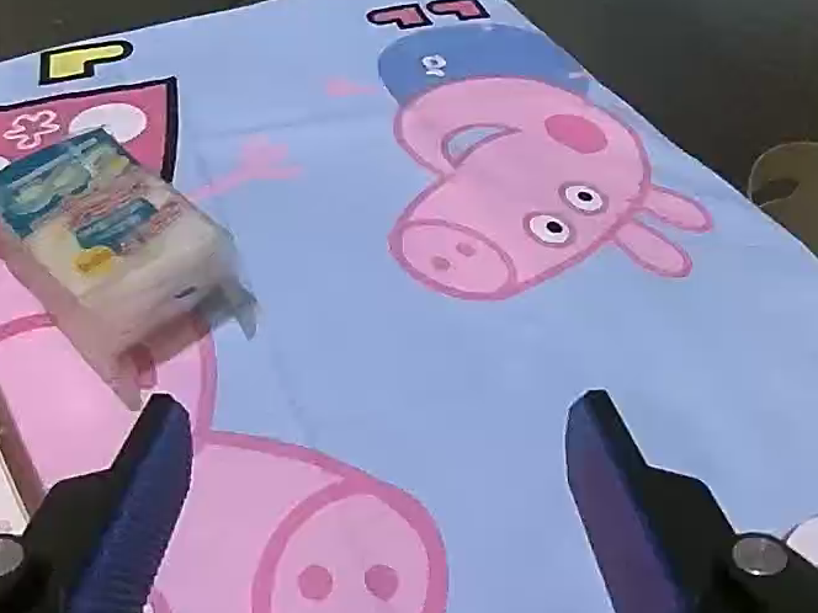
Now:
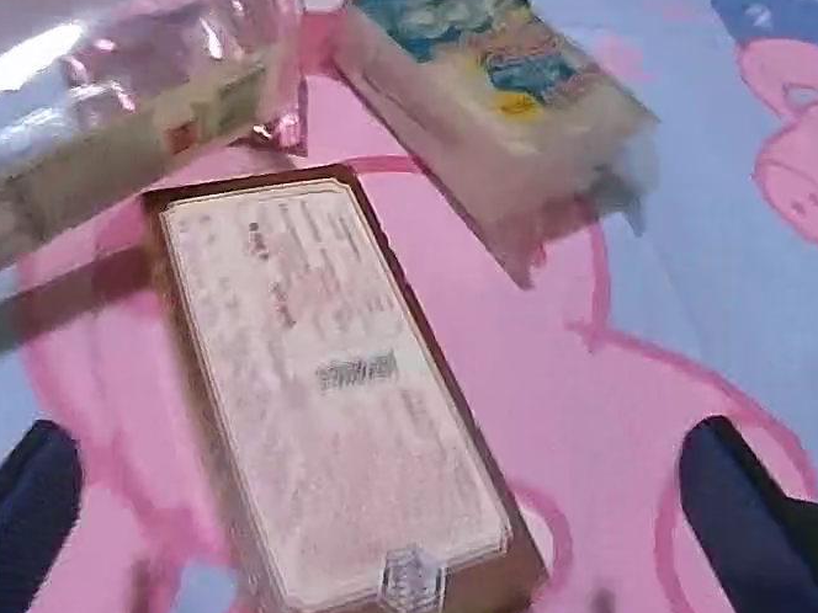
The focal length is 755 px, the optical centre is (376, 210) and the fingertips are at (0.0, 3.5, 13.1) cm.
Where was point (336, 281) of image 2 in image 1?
out of view
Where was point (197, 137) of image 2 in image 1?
out of view
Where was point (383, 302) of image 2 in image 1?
out of view
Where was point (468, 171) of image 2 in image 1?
[74, 322]
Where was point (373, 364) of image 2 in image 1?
out of view
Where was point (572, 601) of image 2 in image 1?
out of view
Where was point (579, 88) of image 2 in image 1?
[155, 226]
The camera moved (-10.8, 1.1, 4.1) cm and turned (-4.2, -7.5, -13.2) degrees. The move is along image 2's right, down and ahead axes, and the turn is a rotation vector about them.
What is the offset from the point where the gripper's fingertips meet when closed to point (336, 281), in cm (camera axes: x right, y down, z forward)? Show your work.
Match in image 1: out of view, so can't triangulate
Estimated depth ≈ 18.0 cm
Right of the camera = (x - centre x) × depth / focal length = (336 - 376) × 18.0 / 755 = -1.0 cm
Down from the camera = (y - centre y) × depth / focal length = (281 - 210) × 18.0 / 755 = 1.7 cm
From the fingertips = (right, down, depth) - fingertips = (-1.0, 1.7, 18.0) - (0.0, 3.5, 13.1) = (-1.0, -1.8, 4.9) cm
Between the fingers? no
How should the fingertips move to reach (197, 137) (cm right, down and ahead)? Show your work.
Match in image 1: out of view, so can't triangulate
Estimated depth ≈ 18.9 cm
Right of the camera = (x - centre x) × depth / focal length = (197 - 376) × 18.9 / 755 = -4.5 cm
Down from the camera = (y - centre y) × depth / focal length = (137 - 210) × 18.9 / 755 = -1.8 cm
From the fingertips = (right, down, depth) - fingertips = (-4.5, -1.8, 18.9) - (0.0, 3.5, 13.1) = (-4.5, -5.3, 5.8) cm
Between the fingers? no
